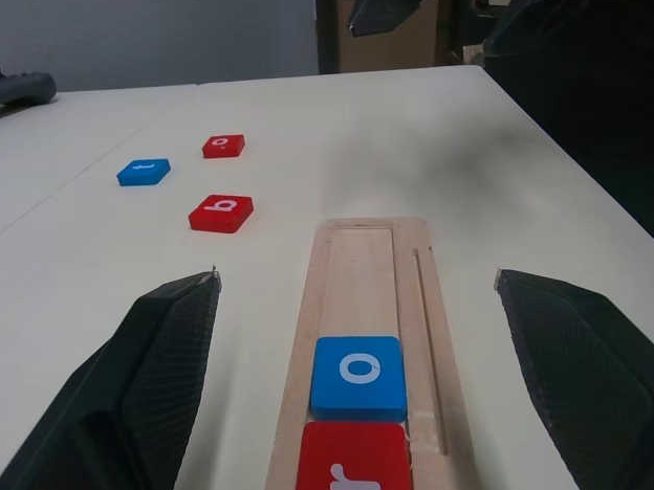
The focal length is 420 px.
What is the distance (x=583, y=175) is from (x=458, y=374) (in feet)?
0.652

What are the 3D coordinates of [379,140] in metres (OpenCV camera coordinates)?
(0.044, -0.088, 0.348)

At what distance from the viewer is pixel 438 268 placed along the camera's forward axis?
203 millimetres

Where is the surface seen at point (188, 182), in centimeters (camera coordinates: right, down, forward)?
(-10.4, -4.7, 30.9)

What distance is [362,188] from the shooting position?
0.914 feet

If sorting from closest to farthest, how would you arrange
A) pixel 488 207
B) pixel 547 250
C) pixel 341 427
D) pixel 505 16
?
pixel 341 427
pixel 505 16
pixel 547 250
pixel 488 207

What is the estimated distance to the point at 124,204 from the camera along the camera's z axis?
287 mm

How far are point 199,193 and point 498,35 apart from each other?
0.212 m

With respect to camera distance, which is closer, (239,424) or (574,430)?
(574,430)

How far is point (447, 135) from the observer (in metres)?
0.347

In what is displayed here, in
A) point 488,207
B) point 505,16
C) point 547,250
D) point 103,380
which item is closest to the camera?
point 103,380

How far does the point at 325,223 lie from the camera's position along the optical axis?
23.7cm

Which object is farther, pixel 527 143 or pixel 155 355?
pixel 527 143

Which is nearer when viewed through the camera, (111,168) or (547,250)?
(547,250)

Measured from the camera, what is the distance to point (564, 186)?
26.3 cm

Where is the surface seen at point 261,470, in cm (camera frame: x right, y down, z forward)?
(-2.0, 7.0, 12.6)

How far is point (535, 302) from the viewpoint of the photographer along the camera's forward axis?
85 millimetres

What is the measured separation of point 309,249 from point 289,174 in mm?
101

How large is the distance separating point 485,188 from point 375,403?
7.25 inches

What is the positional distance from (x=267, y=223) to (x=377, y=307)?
102 millimetres

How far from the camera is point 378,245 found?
21.4 cm

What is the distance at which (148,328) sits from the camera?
0.231 ft

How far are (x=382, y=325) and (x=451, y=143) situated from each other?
0.215 metres
